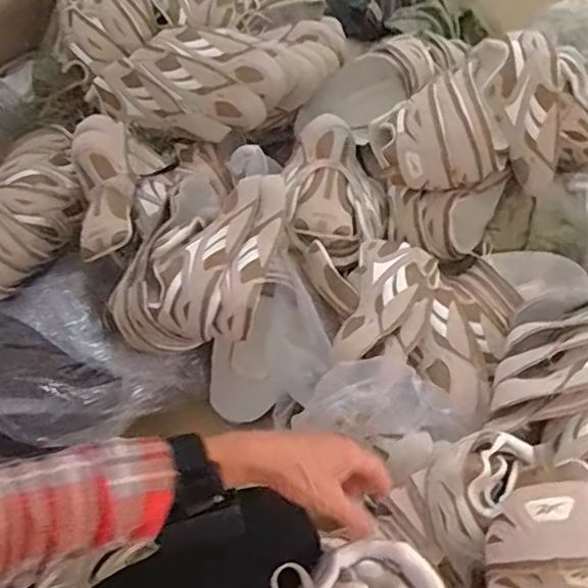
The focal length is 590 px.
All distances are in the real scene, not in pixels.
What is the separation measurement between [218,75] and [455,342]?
1.994 feet

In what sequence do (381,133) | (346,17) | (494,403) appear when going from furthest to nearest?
(346,17)
(381,133)
(494,403)

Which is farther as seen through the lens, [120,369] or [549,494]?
[120,369]

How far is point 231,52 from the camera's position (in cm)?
103.3

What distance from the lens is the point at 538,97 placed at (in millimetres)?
909

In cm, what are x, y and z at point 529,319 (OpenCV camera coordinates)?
(33.7, 3.6, 84.5)

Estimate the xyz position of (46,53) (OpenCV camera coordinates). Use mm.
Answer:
(-468, -454, 1113)

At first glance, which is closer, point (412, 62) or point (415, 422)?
point (415, 422)

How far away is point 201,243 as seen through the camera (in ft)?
2.609

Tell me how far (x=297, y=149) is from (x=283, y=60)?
0.219m

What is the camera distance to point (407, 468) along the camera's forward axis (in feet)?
2.462

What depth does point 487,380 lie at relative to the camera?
828mm

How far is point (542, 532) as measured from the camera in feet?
1.596

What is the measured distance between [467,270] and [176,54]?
2.016 ft

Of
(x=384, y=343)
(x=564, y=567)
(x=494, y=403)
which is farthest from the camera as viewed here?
(x=384, y=343)

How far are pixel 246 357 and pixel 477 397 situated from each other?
14.96 inches

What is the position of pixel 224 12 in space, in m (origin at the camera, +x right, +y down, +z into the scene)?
(-0.137, -0.549, 1.151)

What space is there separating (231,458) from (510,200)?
79.4 cm

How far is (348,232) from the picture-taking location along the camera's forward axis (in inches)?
36.68

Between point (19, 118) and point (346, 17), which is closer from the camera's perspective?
point (19, 118)

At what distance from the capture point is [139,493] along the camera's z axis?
0.405 meters

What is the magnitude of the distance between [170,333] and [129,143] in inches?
12.49

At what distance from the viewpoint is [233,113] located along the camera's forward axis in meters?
1.028
